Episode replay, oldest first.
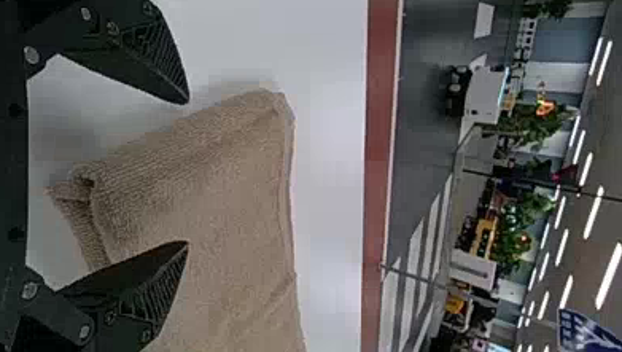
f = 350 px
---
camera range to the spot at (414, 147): 3.9m
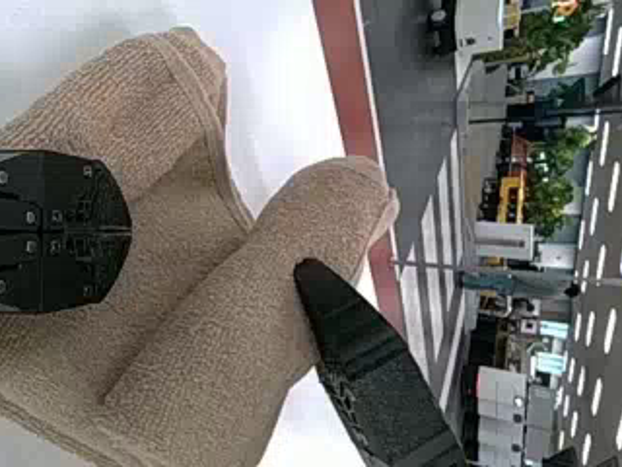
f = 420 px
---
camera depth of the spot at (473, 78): 7.2m
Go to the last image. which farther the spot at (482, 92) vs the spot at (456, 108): the spot at (482, 92)
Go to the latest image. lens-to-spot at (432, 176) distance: 5.0m
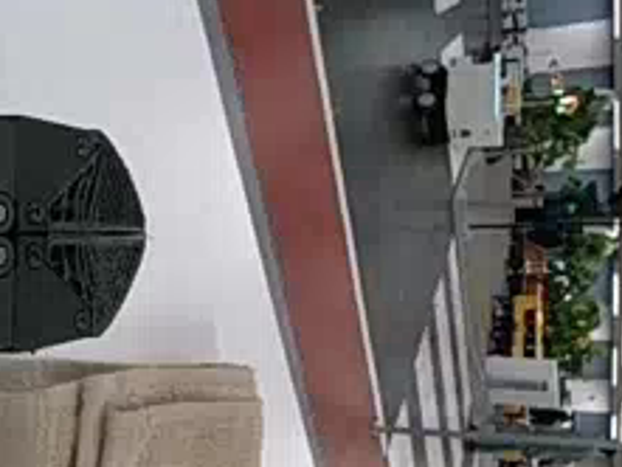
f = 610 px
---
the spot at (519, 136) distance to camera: 8.6m
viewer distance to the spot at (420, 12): 5.5m
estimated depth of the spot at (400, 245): 4.5m
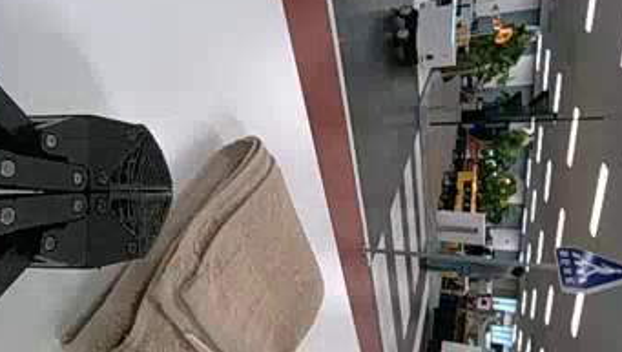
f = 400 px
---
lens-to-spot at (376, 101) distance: 4.1m
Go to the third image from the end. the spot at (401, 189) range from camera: 3.9m
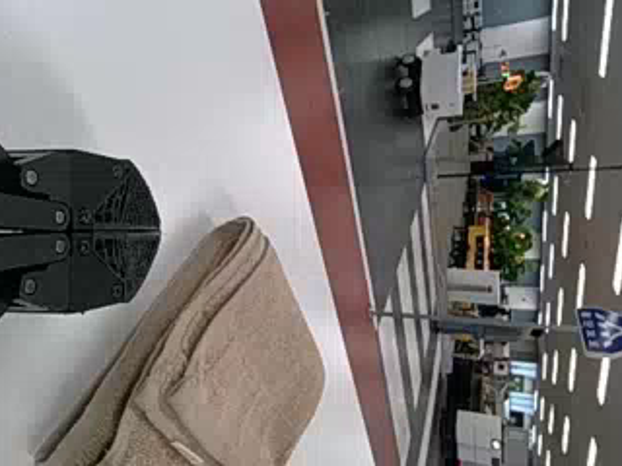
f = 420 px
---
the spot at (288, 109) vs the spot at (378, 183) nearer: the spot at (288, 109)
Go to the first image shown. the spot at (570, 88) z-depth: 11.7m
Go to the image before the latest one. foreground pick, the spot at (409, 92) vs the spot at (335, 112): the spot at (335, 112)
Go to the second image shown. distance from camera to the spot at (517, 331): 9.6m
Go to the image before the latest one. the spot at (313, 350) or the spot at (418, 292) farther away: the spot at (418, 292)
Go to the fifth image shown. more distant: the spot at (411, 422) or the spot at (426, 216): the spot at (426, 216)
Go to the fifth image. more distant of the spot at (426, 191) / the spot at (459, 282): the spot at (459, 282)
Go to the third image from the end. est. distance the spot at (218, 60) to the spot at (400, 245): 2.7m
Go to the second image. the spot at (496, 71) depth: 8.8m
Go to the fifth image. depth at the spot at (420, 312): 5.9m
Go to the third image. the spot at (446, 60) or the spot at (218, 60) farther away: the spot at (446, 60)
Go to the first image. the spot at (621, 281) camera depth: 5.0m
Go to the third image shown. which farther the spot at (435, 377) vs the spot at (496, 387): the spot at (496, 387)
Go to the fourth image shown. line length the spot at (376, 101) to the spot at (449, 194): 5.4m
